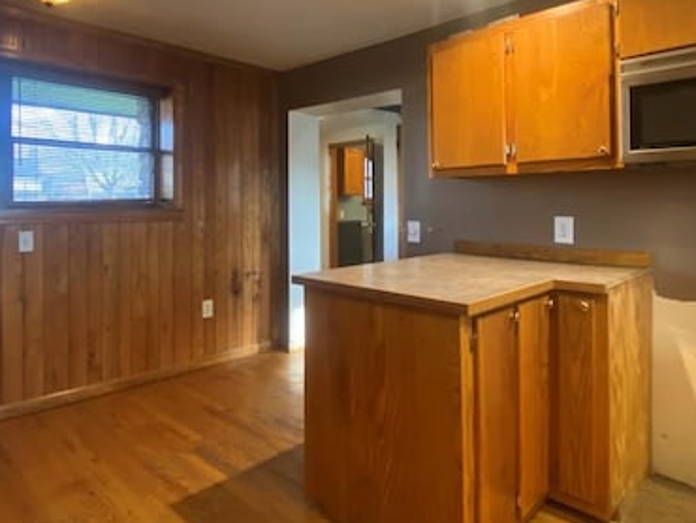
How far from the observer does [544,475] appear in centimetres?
205

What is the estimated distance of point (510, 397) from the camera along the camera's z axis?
178 cm

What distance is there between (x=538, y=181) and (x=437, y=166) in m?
0.52

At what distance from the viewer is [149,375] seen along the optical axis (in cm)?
351

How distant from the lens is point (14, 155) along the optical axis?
285 centimetres

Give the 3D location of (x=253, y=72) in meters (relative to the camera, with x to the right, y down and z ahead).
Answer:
(-0.75, -1.53, 3.84)

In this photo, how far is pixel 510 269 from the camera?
87.7 inches

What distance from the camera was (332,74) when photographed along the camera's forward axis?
11.6 ft

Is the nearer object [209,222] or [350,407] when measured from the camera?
[350,407]

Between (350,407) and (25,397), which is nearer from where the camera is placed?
(350,407)

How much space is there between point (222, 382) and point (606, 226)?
2.55 m

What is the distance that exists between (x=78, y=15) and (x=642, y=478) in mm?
3736

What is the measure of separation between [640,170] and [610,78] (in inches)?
18.4

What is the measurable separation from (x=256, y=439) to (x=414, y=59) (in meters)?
2.37

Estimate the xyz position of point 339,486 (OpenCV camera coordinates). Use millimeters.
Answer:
(-29, 815, 1971)

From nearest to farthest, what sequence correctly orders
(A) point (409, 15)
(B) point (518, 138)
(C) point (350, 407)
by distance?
1. (C) point (350, 407)
2. (B) point (518, 138)
3. (A) point (409, 15)

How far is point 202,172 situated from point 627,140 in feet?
9.13

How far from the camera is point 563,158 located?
213cm

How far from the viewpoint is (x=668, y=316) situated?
220 cm

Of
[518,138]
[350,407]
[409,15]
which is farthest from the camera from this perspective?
[409,15]

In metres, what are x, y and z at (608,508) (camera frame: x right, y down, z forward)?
(0.96, 0.89, 1.96)

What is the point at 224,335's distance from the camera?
12.9ft

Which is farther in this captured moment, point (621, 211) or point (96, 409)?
point (96, 409)
